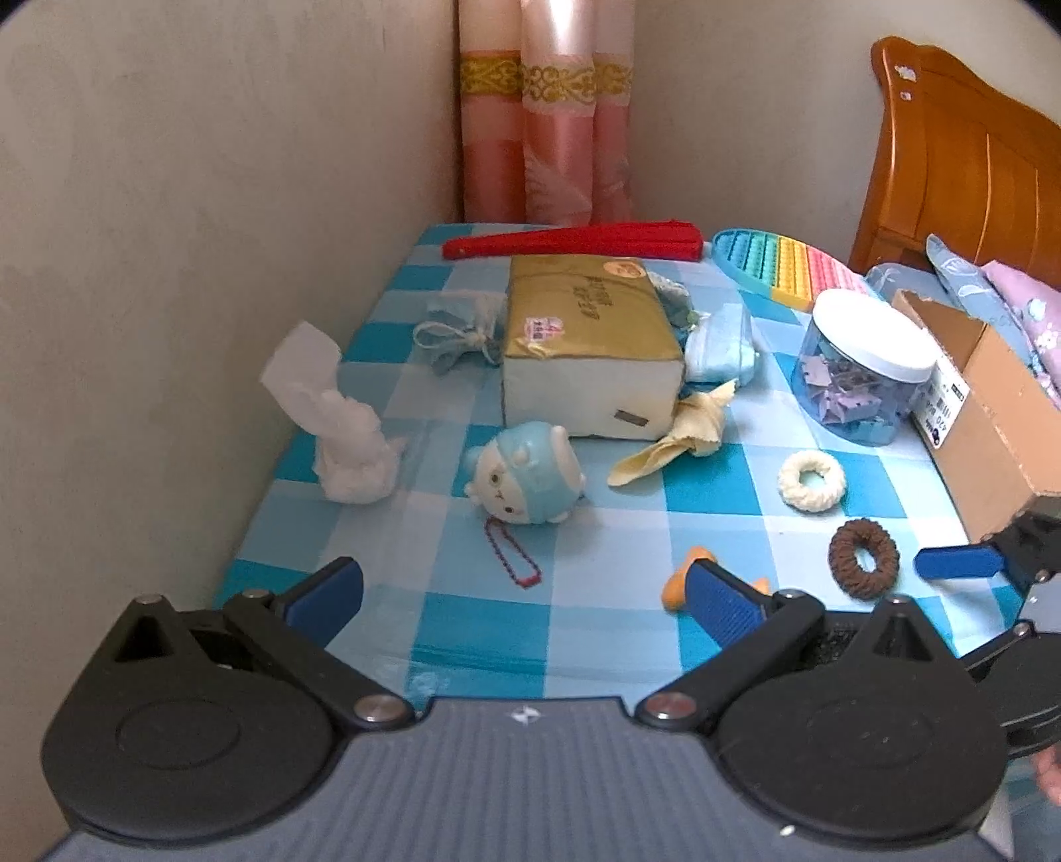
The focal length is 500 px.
* **the blue plush toy at (528, 477) - width:** 5 centimetres.
* **distance from camera to the white tissue:** 23 centimetres.
* **the blue plush toy at (528, 477) vs the knotted yellow cloth farther:** The knotted yellow cloth.
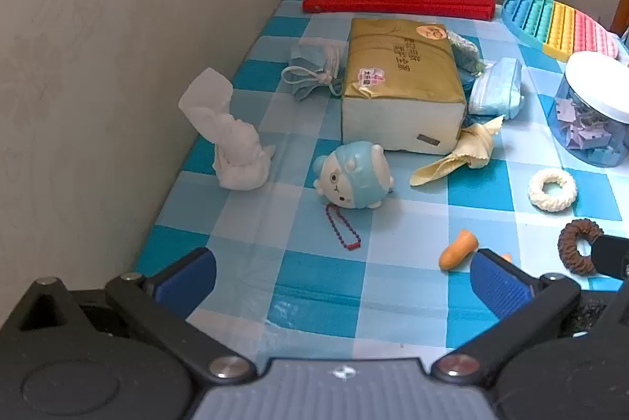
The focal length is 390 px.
* **distance from camera to the knotted yellow cloth:** 30 centimetres.
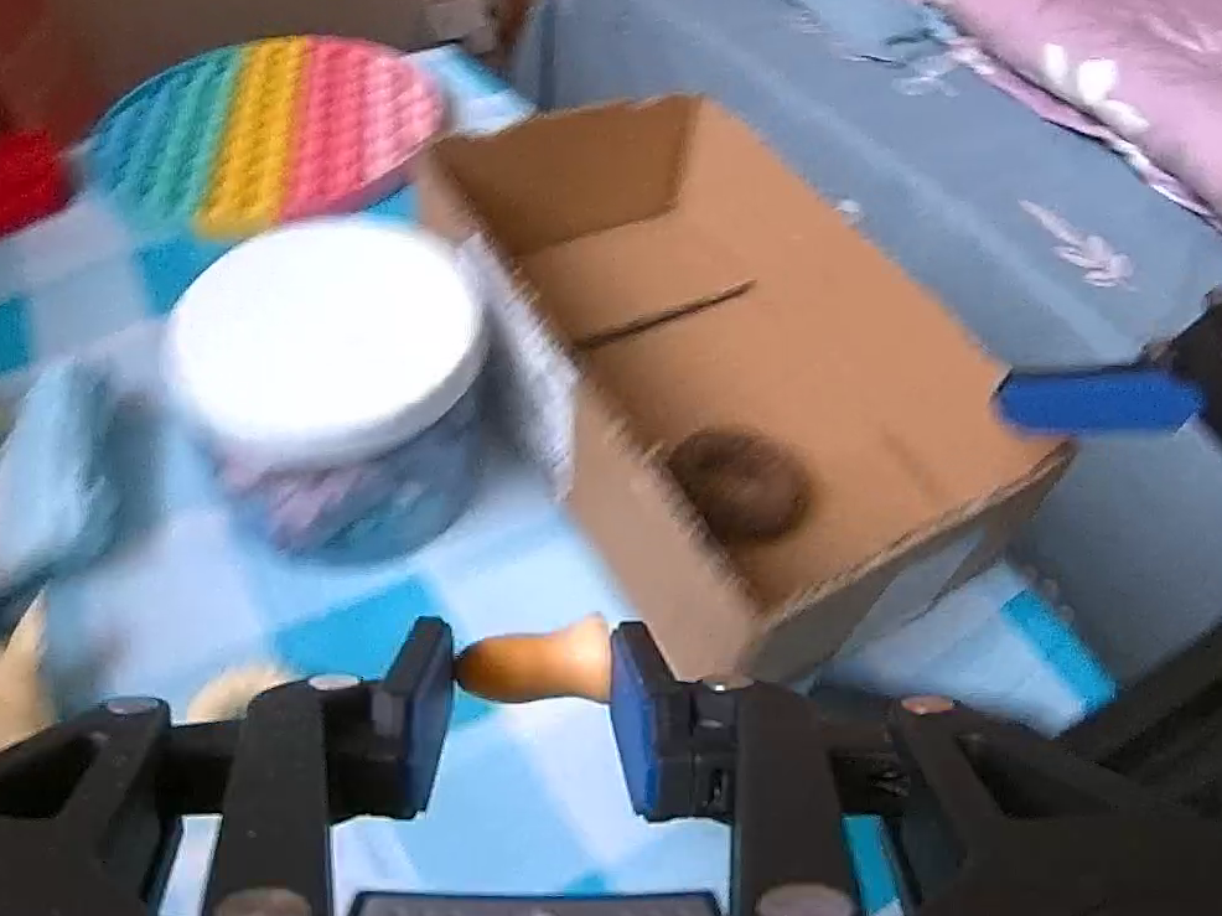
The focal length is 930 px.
* **distance from camera to the white-lidded jar:** 27 centimetres.
